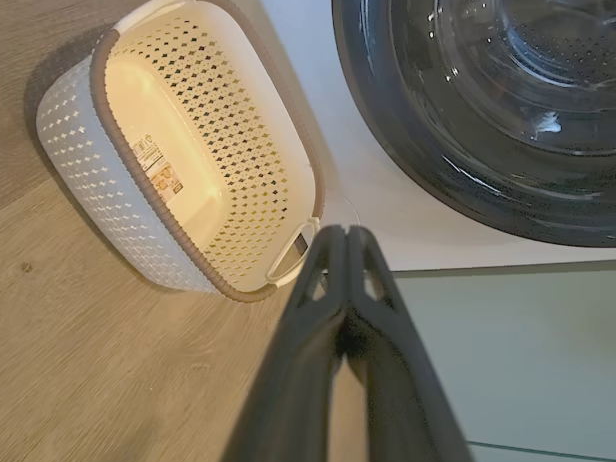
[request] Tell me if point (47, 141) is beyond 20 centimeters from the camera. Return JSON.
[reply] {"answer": true}
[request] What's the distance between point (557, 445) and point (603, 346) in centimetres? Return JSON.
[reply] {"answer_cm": 28.0}
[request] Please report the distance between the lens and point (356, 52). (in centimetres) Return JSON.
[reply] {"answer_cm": 50.6}
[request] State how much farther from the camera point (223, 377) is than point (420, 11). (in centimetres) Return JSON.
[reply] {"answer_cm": 21.7}
